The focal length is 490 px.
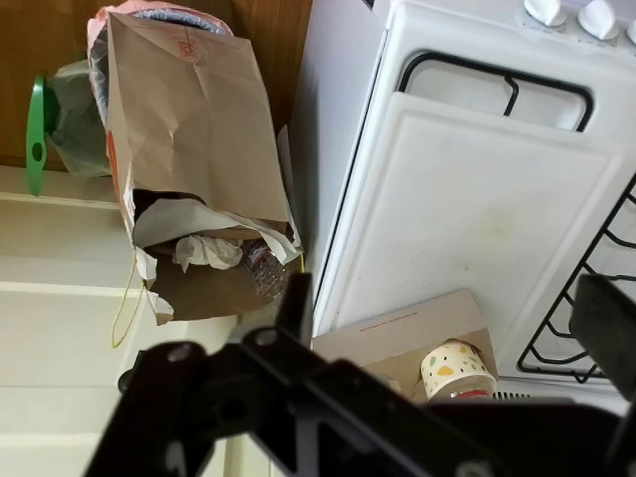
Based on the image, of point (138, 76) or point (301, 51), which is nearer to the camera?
point (138, 76)

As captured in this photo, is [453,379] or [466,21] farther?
[453,379]

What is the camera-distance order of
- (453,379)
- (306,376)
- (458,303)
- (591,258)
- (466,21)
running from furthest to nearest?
(591,258) > (458,303) > (453,379) > (466,21) > (306,376)

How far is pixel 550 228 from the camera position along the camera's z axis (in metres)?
0.579

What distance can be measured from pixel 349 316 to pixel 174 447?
1.834ft

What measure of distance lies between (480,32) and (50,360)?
93.3cm

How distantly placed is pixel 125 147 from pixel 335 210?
0.275m

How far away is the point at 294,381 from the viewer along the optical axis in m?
0.094

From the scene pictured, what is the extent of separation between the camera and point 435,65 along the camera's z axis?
45.5 cm

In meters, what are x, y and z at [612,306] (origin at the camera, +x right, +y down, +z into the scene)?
(0.082, 0.019, 0.131)

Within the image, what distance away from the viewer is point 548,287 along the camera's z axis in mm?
642

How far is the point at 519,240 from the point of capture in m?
0.585

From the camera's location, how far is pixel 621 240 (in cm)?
63.9

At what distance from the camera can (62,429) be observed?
846 mm

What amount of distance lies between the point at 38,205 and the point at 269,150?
0.838m

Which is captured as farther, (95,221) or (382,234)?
(95,221)

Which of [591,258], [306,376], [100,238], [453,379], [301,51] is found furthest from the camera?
[100,238]

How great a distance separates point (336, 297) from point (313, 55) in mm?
468

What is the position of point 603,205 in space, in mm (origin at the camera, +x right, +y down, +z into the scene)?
(348, -40, 570)

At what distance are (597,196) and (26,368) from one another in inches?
38.80

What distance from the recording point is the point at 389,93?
1.509ft

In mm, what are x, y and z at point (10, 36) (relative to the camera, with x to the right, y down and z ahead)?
(-640, -422, 1064)

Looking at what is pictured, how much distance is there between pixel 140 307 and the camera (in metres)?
1.103
